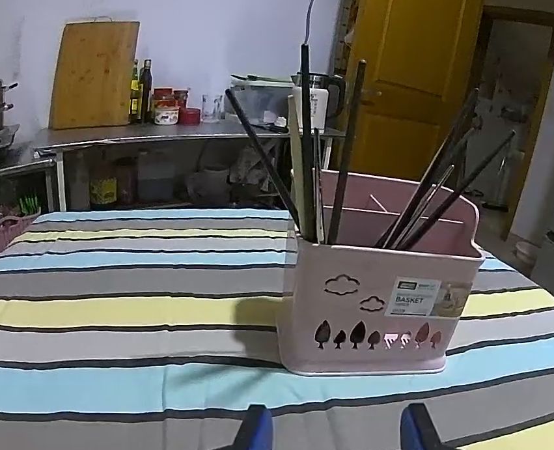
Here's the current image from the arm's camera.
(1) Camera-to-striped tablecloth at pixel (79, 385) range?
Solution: 0.26 m.
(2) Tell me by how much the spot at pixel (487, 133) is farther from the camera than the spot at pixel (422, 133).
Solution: 1.67 m.
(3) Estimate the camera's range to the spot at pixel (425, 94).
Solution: 1.87 m.
